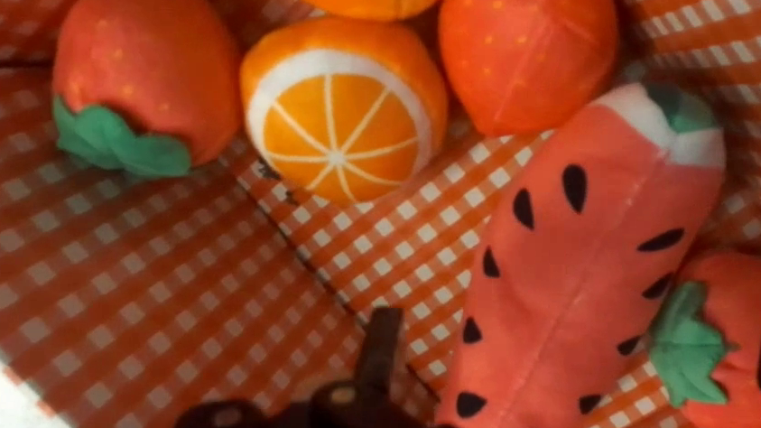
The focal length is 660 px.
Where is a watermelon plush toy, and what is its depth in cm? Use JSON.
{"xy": [603, 209], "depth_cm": 15.7}
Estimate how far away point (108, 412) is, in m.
0.162
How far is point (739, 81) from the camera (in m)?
0.147
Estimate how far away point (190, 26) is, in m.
0.173
